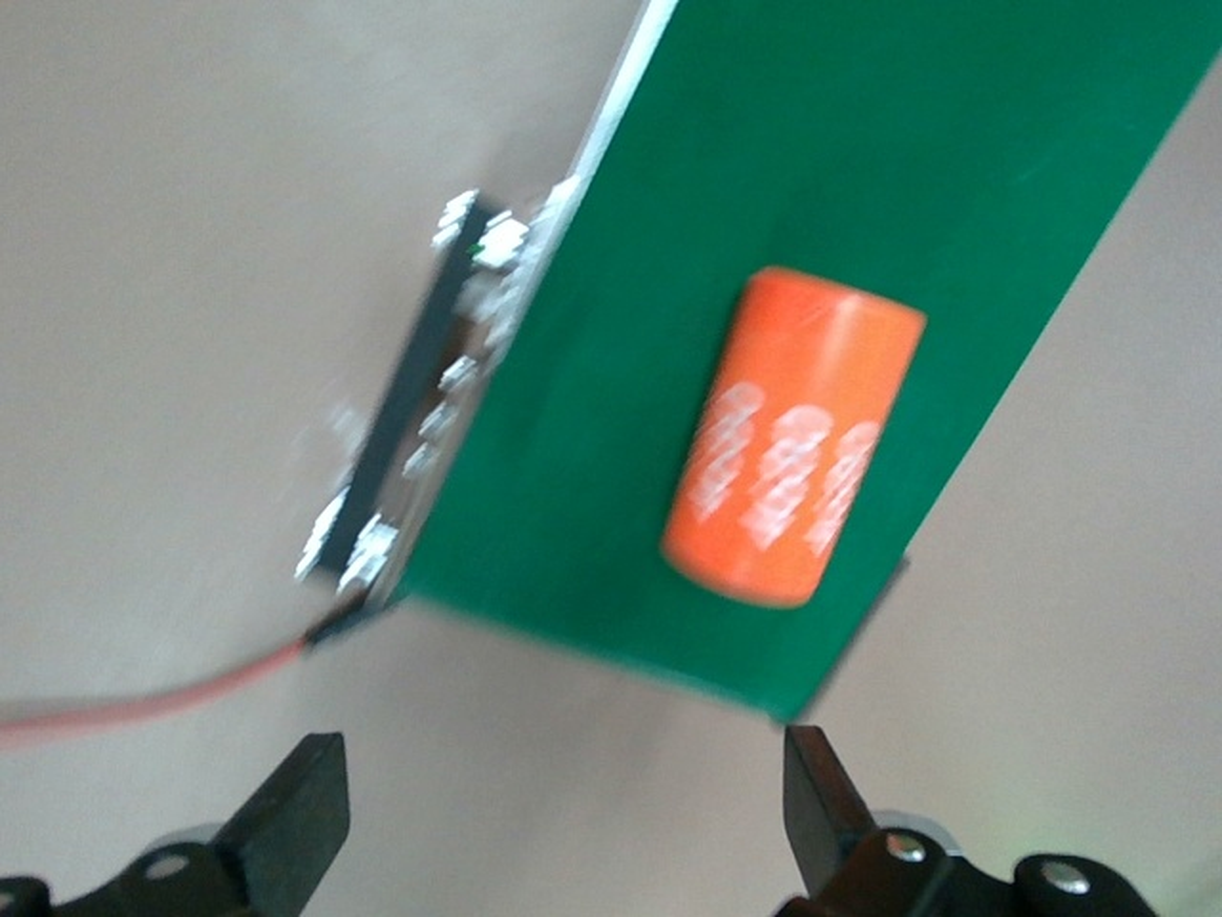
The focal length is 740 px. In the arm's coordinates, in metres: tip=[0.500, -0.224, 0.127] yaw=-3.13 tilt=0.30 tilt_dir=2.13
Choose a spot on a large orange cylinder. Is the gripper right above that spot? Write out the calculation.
Large orange cylinder: pixel (816, 358)
Going straight down, the gripper lands at: (545, 586)
Offset right in the image ≈ 0.072 m
Offset up in the image ≈ 0.074 m
Image right, in the arm's axes = (cos(yaw), sin(yaw)) = (cos(-3.13), sin(-3.13)) = (-1.000, -0.012)
Image up, in the arm's axes = (-sin(yaw), cos(yaw)) = (0.012, -1.000)
Move = offset right × image right + offset up × image up = 0.072 × (-1.000, -0.012) + 0.074 × (0.012, -1.000) = (-0.071, -0.075) m
Goal = tip + move = (0.500, -0.224) + (-0.071, -0.075) = (0.429, -0.299) m
Distance to move = √((-0.071)² + (-0.075)²) = 0.103 m
Lined up (within 0.02 m)? 0.103 ≥ 0.02, so no
